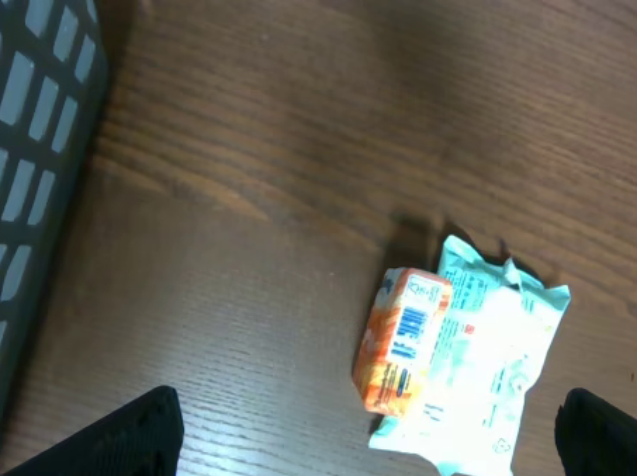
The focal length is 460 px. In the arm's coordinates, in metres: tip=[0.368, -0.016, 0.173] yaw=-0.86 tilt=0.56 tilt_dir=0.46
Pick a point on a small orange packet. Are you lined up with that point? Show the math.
Small orange packet: at (414, 295)
Spot straight below the gripper: (317, 333)
Gap right in the picture ≈ 0.045 m
Gap up in the picture ≈ 0.023 m
Picture right, in the arm's axes = (cos(yaw), sin(yaw)) = (cos(-0.86), sin(-0.86)) = (0.652, -0.758)
Picture up, in the arm's axes = (-sin(yaw), cos(yaw)) = (0.758, 0.652)
Move = gap right · picture right + gap up · picture up = 0.045 · (0.652, -0.758) + 0.023 · (0.758, 0.652) = (0.047, -0.019) m
New position = tip + move = (0.368, -0.016) + (0.047, -0.019) = (0.415, -0.035) m
Length of the move = √(0.047² + (-0.019)²) = 0.051 m
Lined up (within 0.02 m)? 0.051 ≥ 0.02, so no
